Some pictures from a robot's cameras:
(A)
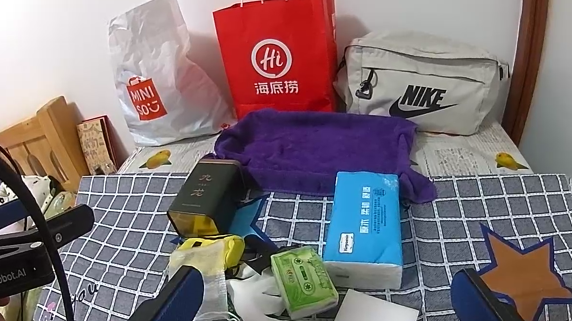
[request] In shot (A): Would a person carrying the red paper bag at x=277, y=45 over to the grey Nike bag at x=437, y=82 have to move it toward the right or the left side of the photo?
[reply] right
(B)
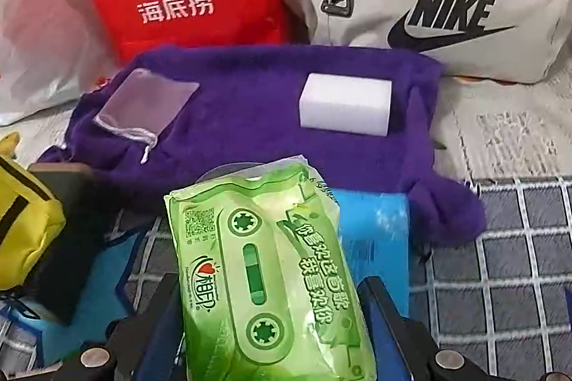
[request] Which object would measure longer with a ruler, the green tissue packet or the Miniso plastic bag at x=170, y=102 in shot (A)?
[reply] the Miniso plastic bag
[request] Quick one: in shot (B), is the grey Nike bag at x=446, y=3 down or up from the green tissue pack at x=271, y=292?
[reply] up
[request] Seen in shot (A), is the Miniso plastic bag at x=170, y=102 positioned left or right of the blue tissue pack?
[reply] left
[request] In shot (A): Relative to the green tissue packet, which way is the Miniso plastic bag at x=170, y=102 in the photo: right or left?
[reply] left
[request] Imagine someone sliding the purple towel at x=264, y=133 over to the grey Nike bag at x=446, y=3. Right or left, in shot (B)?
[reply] right
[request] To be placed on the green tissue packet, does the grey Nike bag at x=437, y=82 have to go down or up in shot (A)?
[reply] down
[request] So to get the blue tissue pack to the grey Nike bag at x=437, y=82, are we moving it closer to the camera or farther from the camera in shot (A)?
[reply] farther
